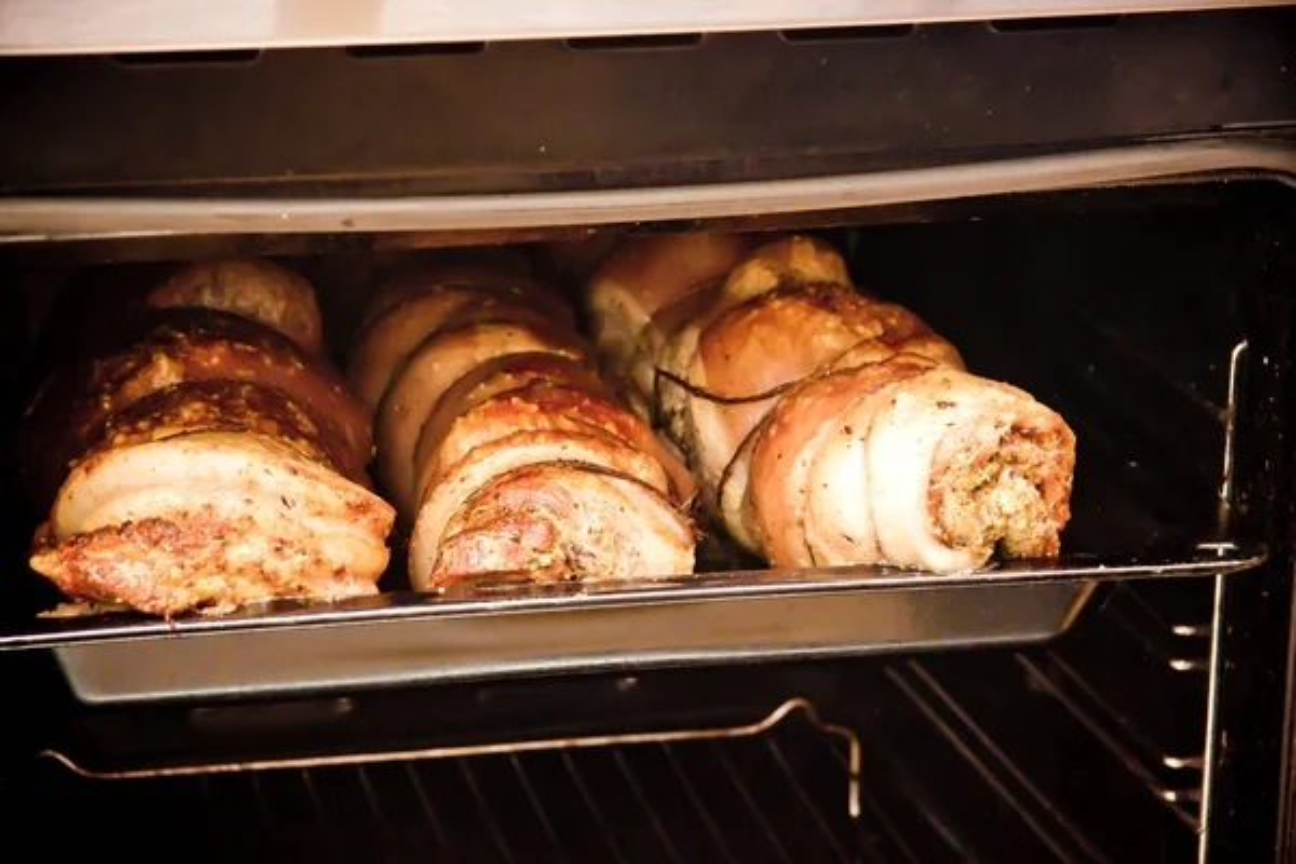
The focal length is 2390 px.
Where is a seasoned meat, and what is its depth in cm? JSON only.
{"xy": [845, 420], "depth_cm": 79.4}
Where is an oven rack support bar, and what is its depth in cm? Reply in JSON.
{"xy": [510, 748], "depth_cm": 98.5}
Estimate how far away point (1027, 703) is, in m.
0.95
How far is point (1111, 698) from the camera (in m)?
0.90
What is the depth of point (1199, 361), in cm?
82.6
